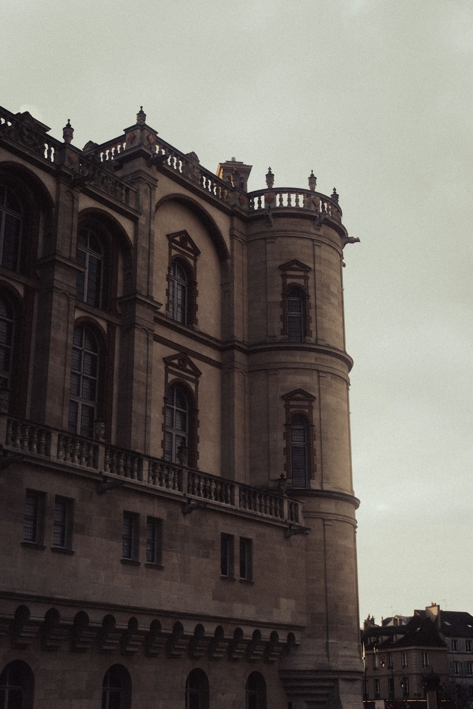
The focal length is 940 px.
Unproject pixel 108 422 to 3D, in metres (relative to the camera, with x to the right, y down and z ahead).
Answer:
(-4.62, 2.45, 34.06)

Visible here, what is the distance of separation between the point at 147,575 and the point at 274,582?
7.28 metres

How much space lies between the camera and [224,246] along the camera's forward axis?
42344mm

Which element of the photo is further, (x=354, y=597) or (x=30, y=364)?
(x=354, y=597)

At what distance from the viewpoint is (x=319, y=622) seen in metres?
37.0

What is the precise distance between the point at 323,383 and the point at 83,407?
11.8 m

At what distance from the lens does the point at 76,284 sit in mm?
34719

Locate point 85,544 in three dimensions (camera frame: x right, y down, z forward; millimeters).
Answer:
(-4363, 5514, 27297)

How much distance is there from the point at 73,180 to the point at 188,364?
9160mm

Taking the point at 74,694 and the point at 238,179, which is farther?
the point at 238,179

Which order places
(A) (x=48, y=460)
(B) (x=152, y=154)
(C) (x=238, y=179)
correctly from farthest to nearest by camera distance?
(C) (x=238, y=179) > (B) (x=152, y=154) > (A) (x=48, y=460)

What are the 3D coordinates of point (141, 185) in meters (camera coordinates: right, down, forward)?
(-3.80, -6.75, 37.75)

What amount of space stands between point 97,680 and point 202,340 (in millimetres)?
16050

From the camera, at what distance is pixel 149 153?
1502 inches

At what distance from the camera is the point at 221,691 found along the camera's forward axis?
32.5 m

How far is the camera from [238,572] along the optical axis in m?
33.3

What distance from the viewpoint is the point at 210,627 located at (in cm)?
3156

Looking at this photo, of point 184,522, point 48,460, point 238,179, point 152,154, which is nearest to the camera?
point 48,460

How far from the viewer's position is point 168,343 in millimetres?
37812

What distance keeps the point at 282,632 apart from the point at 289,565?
99.8 inches

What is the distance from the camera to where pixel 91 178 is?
3525 cm

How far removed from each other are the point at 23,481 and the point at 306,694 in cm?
1614

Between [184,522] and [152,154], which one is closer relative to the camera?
[184,522]
